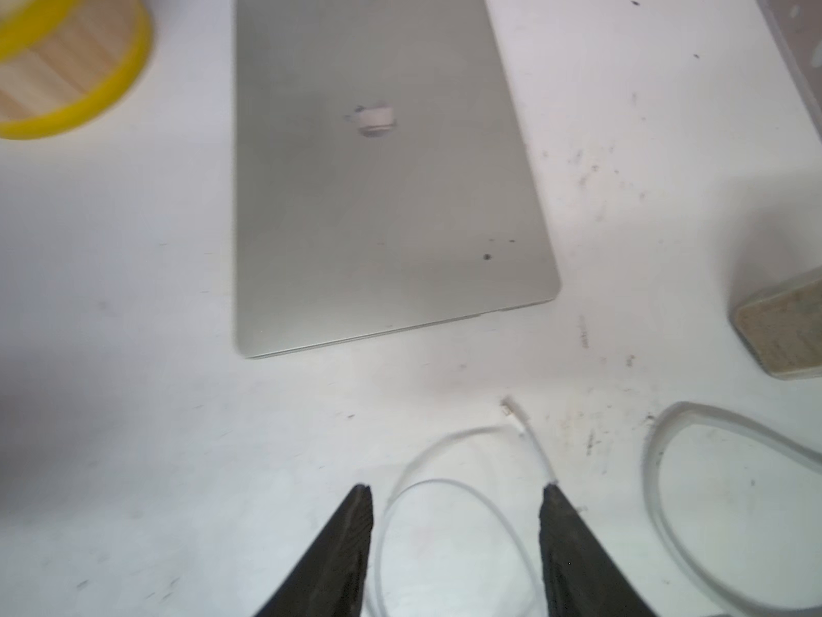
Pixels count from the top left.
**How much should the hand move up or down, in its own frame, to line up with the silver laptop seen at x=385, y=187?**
1.9 inches up.

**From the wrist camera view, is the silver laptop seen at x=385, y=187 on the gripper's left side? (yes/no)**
Yes.

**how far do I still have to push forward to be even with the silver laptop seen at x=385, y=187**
7.7 inches.

